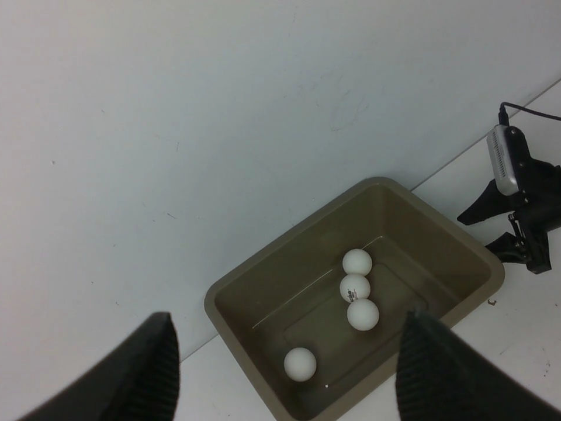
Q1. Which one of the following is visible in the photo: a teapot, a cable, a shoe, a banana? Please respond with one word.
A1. Cable

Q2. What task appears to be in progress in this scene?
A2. Picking or placing round objects

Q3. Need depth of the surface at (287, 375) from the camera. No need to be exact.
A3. 0.65 m

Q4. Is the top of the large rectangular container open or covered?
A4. Open

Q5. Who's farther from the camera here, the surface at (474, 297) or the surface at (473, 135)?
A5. the surface at (473, 135)

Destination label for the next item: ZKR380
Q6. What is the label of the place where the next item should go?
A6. ZKR380

